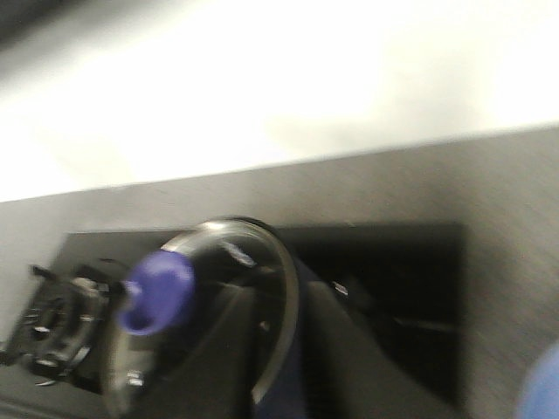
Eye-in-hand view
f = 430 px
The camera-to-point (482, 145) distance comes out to 17 inches.
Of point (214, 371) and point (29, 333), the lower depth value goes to point (214, 371).
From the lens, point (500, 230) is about 15 inches away.
